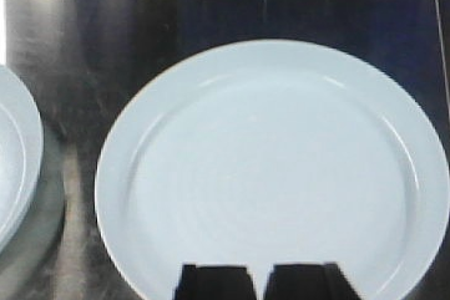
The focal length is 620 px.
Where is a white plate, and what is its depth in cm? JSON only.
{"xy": [263, 154], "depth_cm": 34.8}
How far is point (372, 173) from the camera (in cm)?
34.1
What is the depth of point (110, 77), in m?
0.385
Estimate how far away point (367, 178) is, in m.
0.340
